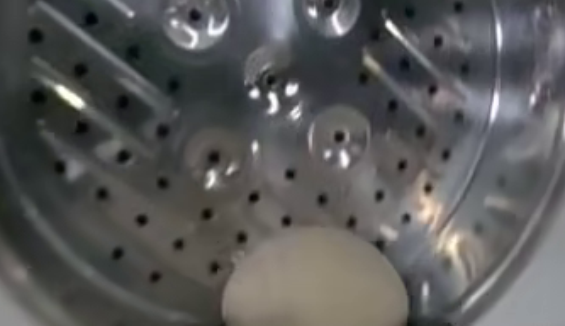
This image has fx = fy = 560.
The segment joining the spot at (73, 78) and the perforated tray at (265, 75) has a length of 97 mm.
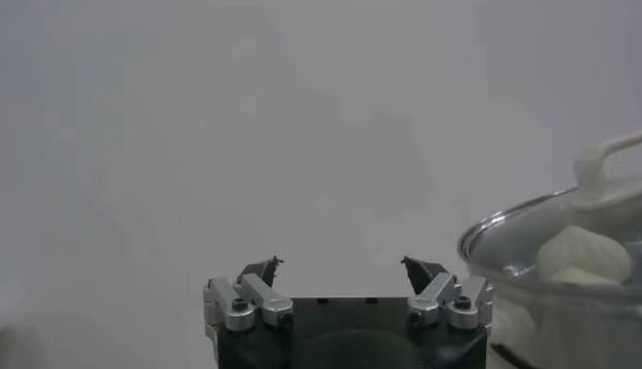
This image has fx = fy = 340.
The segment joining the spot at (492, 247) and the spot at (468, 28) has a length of 414 mm.
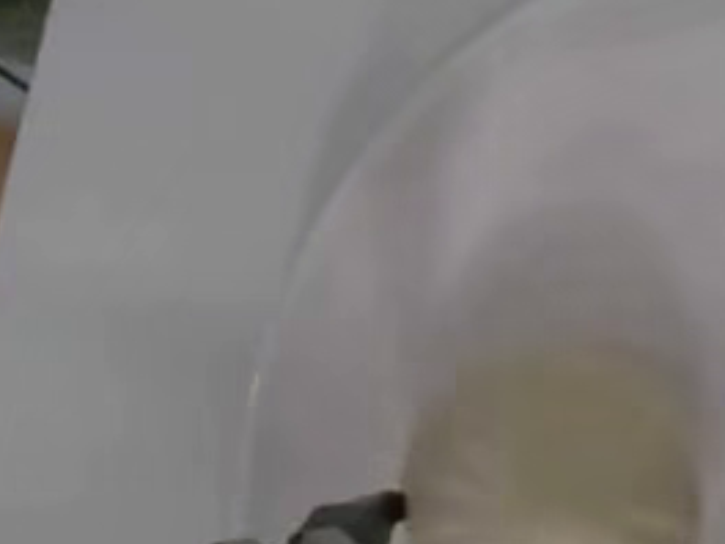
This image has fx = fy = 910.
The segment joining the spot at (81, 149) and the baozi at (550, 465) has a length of 166 mm.
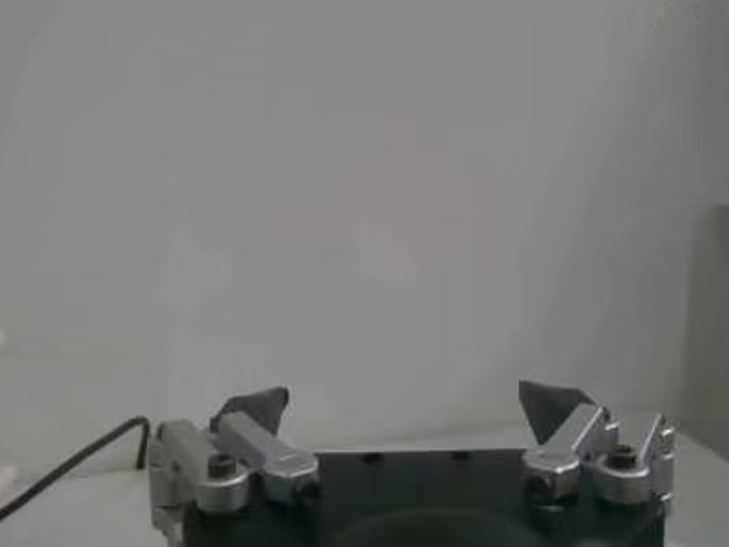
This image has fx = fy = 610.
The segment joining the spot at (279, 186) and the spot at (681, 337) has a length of 444 mm.
